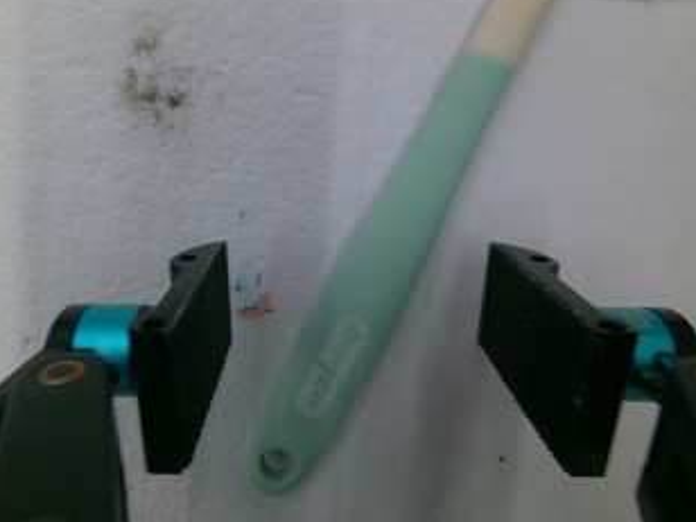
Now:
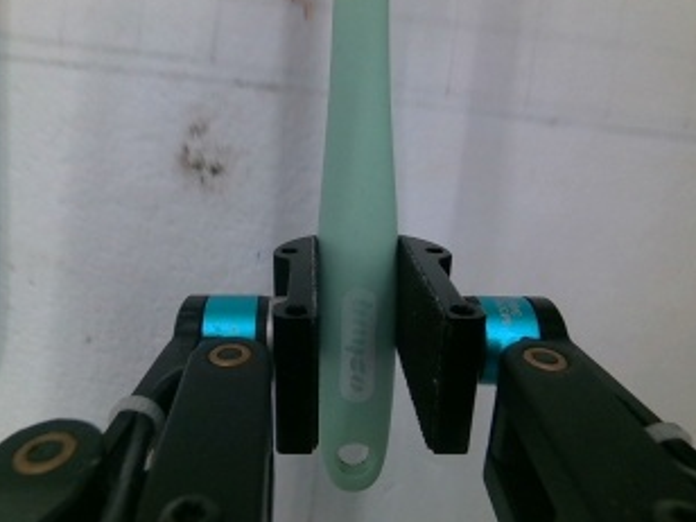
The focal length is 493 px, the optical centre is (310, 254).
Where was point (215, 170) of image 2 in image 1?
[175, 101]
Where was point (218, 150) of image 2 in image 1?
[175, 72]
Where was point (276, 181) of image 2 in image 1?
[260, 111]
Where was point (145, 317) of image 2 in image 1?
hidden
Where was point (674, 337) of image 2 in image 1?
out of view
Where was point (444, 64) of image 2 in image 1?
out of view
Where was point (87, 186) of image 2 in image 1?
[2, 135]
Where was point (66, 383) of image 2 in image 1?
hidden
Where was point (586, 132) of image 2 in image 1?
[691, 11]
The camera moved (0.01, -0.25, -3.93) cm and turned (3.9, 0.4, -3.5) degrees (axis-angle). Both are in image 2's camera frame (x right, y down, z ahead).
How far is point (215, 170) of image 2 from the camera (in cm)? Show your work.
In image 1: (175, 101)
Lens distortion: small
Corrected for the turn = (175, 101) rotated by (-3.9, -0.4, 3.5) degrees = (182, 129)
Disparity in y = 129 - 170 = -41 px
Pixels from centre = 129 - 254 = -125 px
Depth = (focal length * move down - pixels from centre * move ahead) / disparity = (493 * (-0.25) - (-125) * (-3.93)) / (-41) = (-123.25 - 491.25) / (-41) = -614.5 / (-41) = 15.0 cm
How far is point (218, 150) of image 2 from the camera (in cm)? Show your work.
In image 1: (175, 72)
Lens distortion: small
Corrected for the turn = (175, 72) rotated by (-3.9, -0.4, 3.5) degrees = (185, 101)
Disparity in y = 101 - 150 = -49 px
Pixels from centre = 101 - 254 = -153 px
Depth = (focal length * move down - pixels from centre * move ahead) / disparity = (493 * (-0.25) - (-153) * (-3.93)) / (-49) = (-123.25 - 601.29) / (-49) = -724.54 / (-49) = 14.8 cm
